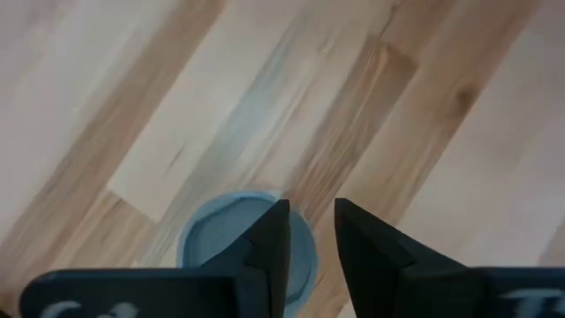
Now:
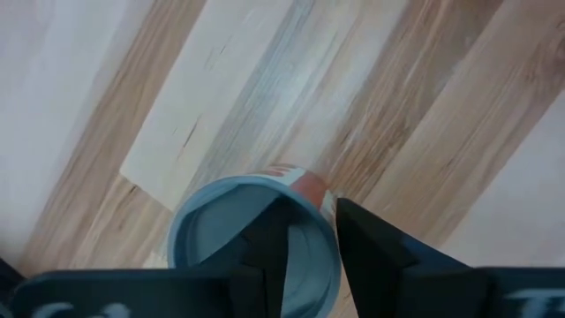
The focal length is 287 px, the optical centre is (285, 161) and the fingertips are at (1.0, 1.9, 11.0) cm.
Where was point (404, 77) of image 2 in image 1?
[355, 114]
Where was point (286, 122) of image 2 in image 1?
[263, 147]
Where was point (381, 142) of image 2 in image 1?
[338, 163]
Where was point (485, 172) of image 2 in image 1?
[413, 186]
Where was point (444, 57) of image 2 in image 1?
[382, 102]
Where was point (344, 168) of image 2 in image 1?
[310, 184]
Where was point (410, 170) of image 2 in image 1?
[360, 185]
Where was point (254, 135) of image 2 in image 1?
[235, 157]
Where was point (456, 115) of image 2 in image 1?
[392, 143]
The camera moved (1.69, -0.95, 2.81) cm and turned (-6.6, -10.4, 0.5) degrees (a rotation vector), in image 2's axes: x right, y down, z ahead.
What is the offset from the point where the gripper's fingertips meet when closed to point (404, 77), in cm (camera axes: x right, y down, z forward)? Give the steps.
Same point in image 1: (355, 114)
Lens distortion: small, but the point shifts too little to triangulate reliably
Depth by eye ≈ 12.9 cm
Right of the camera = (x - centre x) × depth / focal length = (404 - 285) × 12.9 / 287 = 5.3 cm
Down from the camera = (y - centre y) × depth / focal length = (77 - 161) × 12.9 / 287 = -3.8 cm
Offset = (right, down, depth) - fingertips = (5.3, -3.8, 12.9) - (1.0, 1.9, 11.0) = (4.3, -5.7, 1.9) cm
Would the fingertips close on that exact spot? no
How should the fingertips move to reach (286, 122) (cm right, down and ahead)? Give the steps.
Same point in image 1: (263, 147)
Lens distortion: small
Corrected for the turn = (263, 147) rotated by (6.6, 10.4, -0.5) degrees = (315, 113)
Shift in x = 315 - 286 = 29 px
Pixels from centre = 315 - 285 = 30 px
Depth = (focal length × move right - pixels from centre × move ahead) / shift = (287 × 1.69 - 30 × 2.81) / 29 = (485.03 - 84.3) / 29 = 400.73 / 29 = 13.8 cm
Right of the camera = (x - centre x) × depth / focal length = (286 - 285) × 13.8 / 287 = 0.0 cm
Down from the camera = (y - centre y) × depth / focal length = (122 - 161) × 13.8 / 287 = -1.9 cm
Offset = (right, down, depth) - fingertips = (0.0, -1.9, 13.8) - (1.0, 1.9, 11.0) = (-1.0, -3.8, 2.8) cm
Would the fingertips close on that exact spot? no
